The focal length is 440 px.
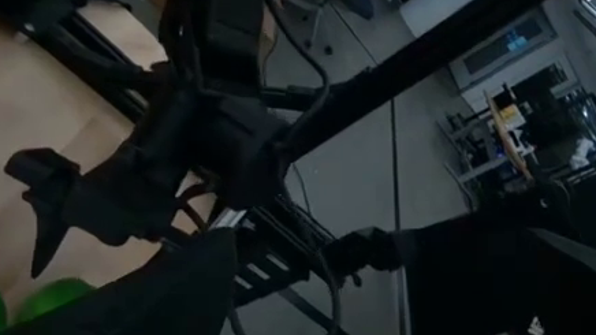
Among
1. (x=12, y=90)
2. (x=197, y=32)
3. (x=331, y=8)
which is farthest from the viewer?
(x=331, y=8)

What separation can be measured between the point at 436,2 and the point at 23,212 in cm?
561.7

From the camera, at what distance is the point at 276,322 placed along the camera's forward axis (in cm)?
201.0

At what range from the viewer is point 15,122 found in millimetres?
502

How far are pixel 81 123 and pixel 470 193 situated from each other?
505.9 cm

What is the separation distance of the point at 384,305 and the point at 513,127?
9.939 feet

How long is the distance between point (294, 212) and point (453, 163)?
4797mm

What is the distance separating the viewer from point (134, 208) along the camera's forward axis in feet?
1.101

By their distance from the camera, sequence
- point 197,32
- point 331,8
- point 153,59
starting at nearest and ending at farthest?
1. point 197,32
2. point 153,59
3. point 331,8

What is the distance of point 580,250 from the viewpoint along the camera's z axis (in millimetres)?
84

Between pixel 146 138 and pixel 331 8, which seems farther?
pixel 331 8

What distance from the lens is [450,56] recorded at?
49.7 centimetres

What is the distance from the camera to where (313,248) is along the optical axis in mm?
788

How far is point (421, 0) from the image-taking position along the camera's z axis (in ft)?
17.555

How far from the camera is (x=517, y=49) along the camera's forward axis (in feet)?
16.513

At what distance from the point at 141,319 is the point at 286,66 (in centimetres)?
327.5

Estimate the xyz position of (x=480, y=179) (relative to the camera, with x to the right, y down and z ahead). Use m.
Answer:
(2.107, 0.142, 4.915)

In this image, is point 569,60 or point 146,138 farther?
point 569,60

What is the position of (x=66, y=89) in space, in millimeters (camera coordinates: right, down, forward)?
(-283, -96, 574)

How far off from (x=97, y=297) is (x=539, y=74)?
222.95 inches

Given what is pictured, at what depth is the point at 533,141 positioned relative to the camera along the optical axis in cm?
472.5

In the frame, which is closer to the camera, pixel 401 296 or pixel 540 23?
pixel 401 296

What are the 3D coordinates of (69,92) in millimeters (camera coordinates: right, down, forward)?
(-280, -93, 575)
